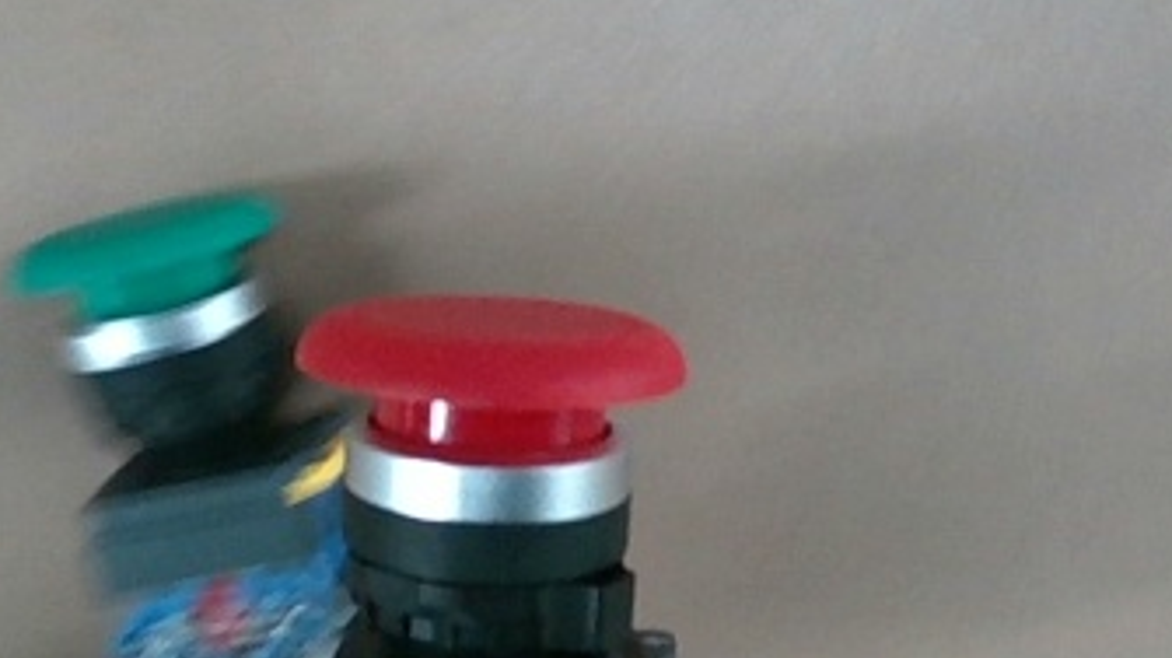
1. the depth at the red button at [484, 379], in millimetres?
The red button at [484, 379] sits 134 mm from the camera.
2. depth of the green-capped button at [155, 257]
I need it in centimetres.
The green-capped button at [155, 257] is at a depth of 20.0 cm.
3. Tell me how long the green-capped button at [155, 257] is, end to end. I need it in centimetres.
Measured end to end, the green-capped button at [155, 257] is approximately 3.8 cm.
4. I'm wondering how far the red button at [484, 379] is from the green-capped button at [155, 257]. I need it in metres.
As the crow flies, the green-capped button at [155, 257] to the red button at [484, 379] is 0.085 m.
